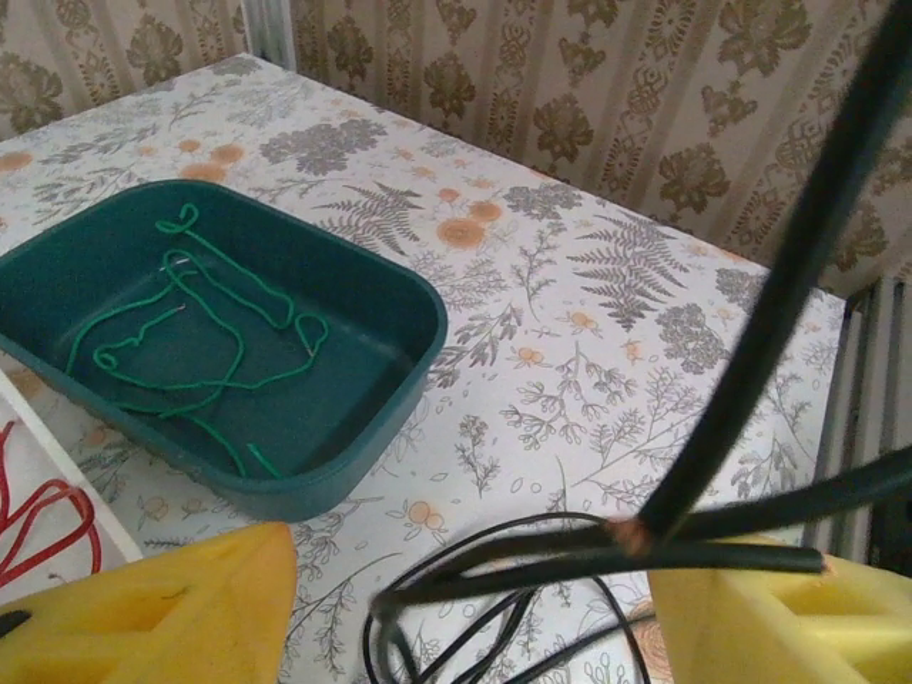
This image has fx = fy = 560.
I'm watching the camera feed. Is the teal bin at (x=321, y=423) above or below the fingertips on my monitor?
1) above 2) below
1
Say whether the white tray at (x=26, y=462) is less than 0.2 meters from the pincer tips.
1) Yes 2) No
2
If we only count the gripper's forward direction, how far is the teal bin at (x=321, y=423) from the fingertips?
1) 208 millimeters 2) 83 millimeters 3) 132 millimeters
1
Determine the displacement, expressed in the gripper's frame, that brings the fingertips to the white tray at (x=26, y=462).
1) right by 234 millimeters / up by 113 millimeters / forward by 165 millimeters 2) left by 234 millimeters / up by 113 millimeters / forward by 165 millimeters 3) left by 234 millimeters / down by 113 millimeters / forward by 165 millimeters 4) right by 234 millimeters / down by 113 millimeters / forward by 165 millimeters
3
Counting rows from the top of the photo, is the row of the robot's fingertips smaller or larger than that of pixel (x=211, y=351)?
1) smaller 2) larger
2
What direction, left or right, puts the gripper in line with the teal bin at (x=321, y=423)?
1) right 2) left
2
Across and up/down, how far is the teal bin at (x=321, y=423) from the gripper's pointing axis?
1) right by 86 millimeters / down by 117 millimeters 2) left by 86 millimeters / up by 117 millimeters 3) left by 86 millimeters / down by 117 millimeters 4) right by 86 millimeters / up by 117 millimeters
3
